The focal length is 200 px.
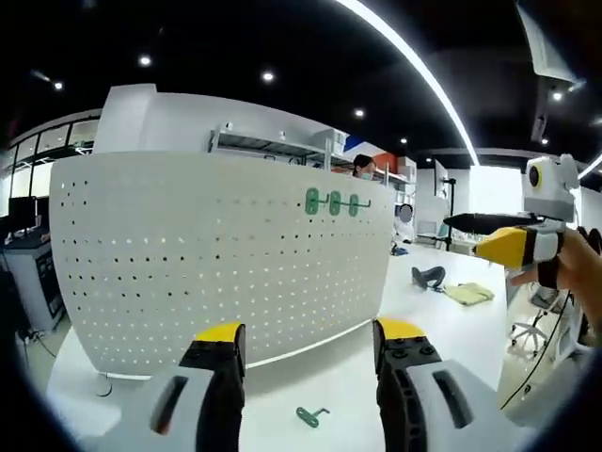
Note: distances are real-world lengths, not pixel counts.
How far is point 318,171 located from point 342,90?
9.931 feet

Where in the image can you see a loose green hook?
(310, 415)

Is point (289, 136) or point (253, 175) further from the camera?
point (289, 136)

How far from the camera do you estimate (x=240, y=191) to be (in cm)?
26.2

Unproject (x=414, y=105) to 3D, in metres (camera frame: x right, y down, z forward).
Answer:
(1.858, -2.135, 2.535)

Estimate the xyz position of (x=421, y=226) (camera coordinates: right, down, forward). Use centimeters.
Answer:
(232.3, -8.6, 350.4)

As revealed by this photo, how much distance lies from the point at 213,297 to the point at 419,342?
0.272m

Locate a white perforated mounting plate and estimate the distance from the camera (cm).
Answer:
[216,273], 25.9 cm

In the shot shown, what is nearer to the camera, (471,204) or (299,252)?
(299,252)

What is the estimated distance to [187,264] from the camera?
0.234 m

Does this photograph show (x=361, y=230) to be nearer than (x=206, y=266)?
No

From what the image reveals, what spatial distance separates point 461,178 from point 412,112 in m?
2.888

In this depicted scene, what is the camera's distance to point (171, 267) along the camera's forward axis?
221 mm

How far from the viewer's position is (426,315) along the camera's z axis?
509 millimetres

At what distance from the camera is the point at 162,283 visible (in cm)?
21.4

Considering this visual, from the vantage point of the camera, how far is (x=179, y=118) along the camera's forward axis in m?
1.909

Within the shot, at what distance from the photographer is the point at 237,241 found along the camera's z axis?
0.889 ft

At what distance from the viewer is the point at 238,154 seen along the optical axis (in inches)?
96.83

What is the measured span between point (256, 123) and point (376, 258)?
2.814 metres
